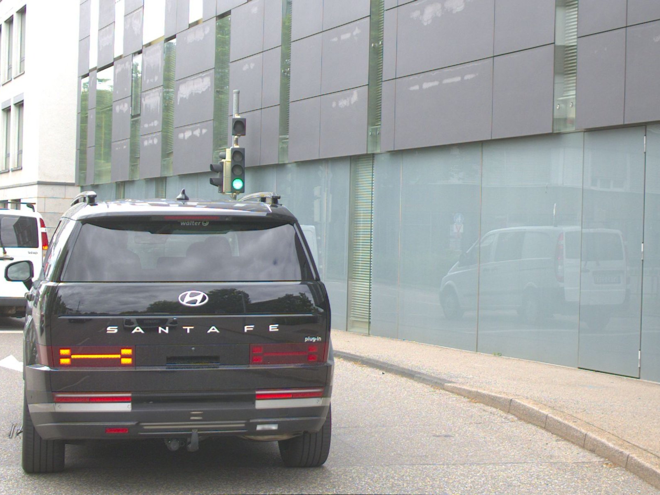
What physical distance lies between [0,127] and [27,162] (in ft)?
27.4

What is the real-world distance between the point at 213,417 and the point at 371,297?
1506 centimetres

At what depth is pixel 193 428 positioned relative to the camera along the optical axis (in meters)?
7.61

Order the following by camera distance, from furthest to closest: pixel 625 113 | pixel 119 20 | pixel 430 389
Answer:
pixel 119 20
pixel 625 113
pixel 430 389

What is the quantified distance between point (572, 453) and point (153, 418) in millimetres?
3694

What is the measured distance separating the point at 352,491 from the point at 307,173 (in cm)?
1708

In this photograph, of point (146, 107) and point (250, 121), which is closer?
point (250, 121)

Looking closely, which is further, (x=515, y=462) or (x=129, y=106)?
(x=129, y=106)

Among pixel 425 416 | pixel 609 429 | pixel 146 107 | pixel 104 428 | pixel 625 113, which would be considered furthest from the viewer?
pixel 146 107

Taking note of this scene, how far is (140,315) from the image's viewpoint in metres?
7.55

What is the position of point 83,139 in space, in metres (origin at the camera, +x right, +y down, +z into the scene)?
(-8.39, -3.65, 47.98)

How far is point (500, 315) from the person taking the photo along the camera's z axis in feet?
60.8

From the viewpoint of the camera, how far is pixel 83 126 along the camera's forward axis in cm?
4796

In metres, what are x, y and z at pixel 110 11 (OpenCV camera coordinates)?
(-6.30, -6.72, 40.44)

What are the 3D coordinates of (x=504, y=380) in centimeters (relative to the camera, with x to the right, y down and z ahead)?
(181, 138, 1474)

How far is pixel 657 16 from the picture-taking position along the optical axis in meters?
15.1

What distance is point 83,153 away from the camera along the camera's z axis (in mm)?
48000

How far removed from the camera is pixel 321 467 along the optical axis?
8379 mm

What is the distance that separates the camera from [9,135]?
57.7m

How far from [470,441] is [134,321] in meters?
3.75

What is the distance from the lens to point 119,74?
129 ft

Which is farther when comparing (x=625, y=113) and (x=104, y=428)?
(x=625, y=113)

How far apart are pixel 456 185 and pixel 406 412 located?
8.13 m
